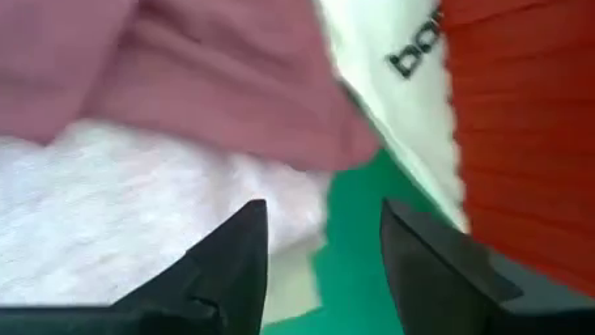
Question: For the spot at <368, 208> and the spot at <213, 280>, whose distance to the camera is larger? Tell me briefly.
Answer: Farther: the spot at <368, 208>

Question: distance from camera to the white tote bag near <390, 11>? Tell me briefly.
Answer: Estimated at 34.1 centimetres.

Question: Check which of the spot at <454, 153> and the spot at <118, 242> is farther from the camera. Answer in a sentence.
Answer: The spot at <454, 153> is further away.

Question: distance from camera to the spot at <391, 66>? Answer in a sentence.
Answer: The camera is 34.6 centimetres from the spot at <391, 66>.

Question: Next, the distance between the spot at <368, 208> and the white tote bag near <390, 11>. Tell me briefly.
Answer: Somewhere around 16.1 centimetres.

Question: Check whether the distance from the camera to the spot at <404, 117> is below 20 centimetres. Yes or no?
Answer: No

